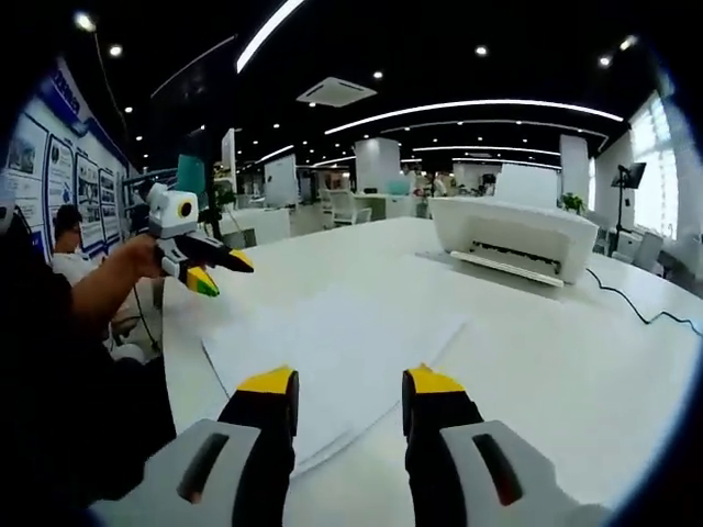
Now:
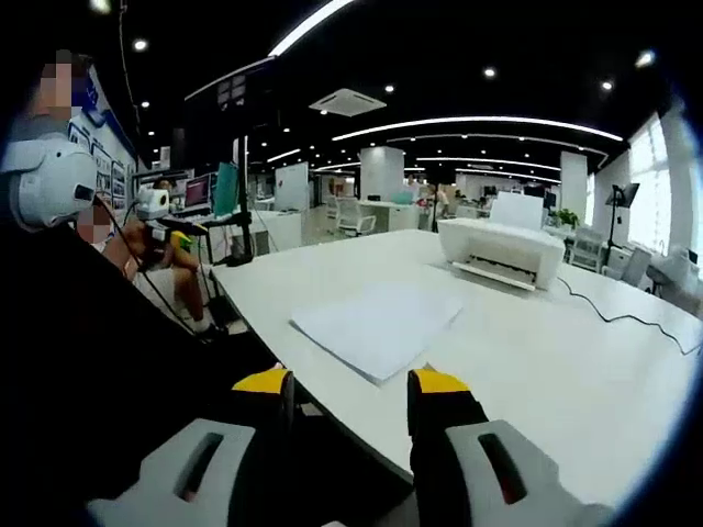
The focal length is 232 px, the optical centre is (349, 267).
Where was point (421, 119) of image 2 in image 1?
[414, 106]
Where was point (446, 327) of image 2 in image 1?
[438, 358]
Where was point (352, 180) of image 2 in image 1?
[347, 174]
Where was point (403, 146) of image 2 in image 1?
[398, 137]
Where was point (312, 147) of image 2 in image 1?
[305, 143]
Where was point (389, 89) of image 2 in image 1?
[378, 75]
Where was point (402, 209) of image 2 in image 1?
[398, 199]
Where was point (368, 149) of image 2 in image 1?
[362, 142]
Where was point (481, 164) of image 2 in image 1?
[479, 151]
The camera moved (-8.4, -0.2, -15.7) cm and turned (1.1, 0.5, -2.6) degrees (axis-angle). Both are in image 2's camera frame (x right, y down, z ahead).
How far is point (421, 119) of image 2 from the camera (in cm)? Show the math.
Same point in image 1: (414, 106)
Lens distortion: too large to triangulate
Estimated depth ≈ 376.8 cm
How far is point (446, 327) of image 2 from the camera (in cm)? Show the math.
Same point in image 1: (438, 358)
Lens distortion: too large to triangulate
Estimated depth ≈ 37.9 cm
